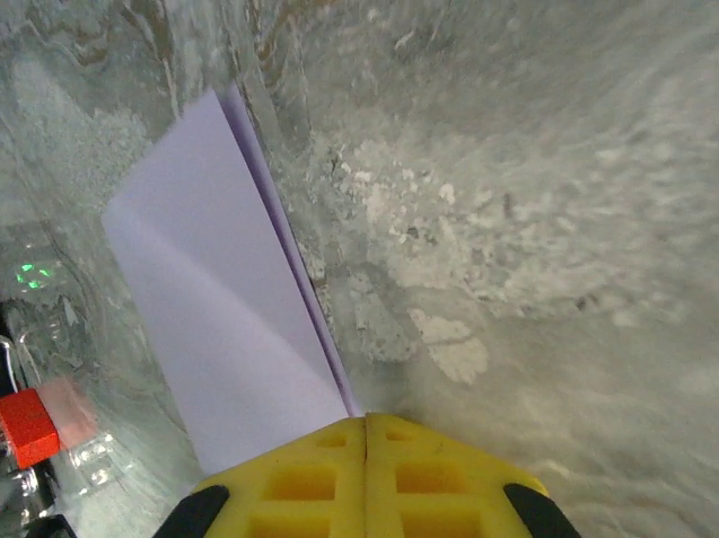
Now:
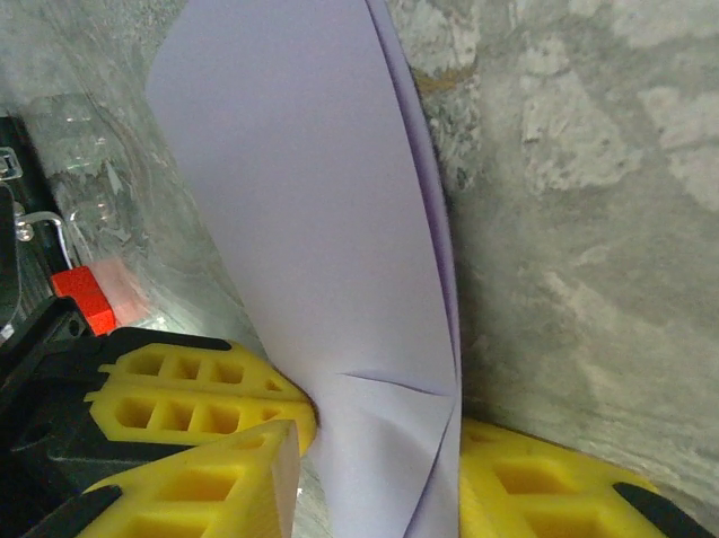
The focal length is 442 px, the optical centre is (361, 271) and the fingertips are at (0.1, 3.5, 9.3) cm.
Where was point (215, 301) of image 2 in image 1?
[160, 427]
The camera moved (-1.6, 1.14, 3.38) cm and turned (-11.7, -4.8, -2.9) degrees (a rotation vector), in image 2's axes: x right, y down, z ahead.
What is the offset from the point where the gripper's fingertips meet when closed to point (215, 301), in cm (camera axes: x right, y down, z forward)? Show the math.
Same point in image 1: (160, 427)
Lens distortion: small
Corrected for the turn = (160, 427) rotated by (11.7, 4.8, 2.9) degrees = (206, 319)
Shift in y = 319 - 301 = 18 px
Pixels from centre = 319 - 271 = 48 px
Depth = (focal length * move down - pixels from centre * move ahead) / shift = (442 * 1.14 - 48 * 3.38) / 18 = (503.88 - 162.24) / 18 = 341.64 / 18 = 19.0 cm
Right of the camera = (x - centre x) * depth / focal length = (215 - 361) * 19.0 / 442 = -6.3 cm
Down from the camera = (y - centre y) * depth / focal length = (301 - 271) * 19.0 / 442 = 1.3 cm
Offset = (right, down, depth) - fingertips = (-6.3, 1.3, 19.0) - (0.1, 3.5, 9.3) = (-6.4, -2.2, 9.7) cm
Between the fingers? no
